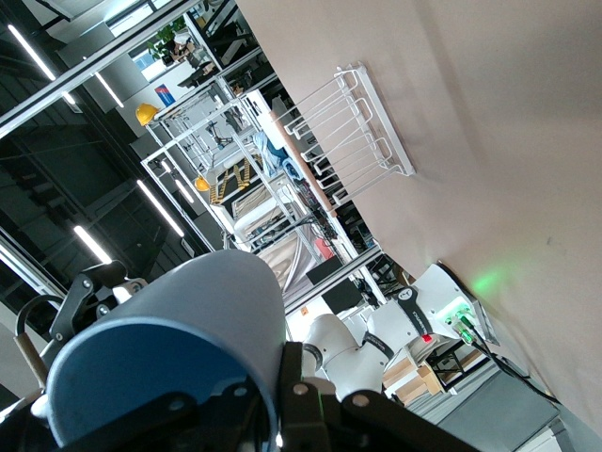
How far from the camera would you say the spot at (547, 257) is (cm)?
48.7 centimeters, roughly.
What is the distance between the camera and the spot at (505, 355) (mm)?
Depth: 944 millimeters.
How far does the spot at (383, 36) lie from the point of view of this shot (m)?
About 0.532 meters from the camera.
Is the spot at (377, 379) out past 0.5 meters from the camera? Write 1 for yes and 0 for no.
1
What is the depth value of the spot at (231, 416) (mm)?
Close to 102 millimeters.
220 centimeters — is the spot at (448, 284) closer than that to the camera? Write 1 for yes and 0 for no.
1
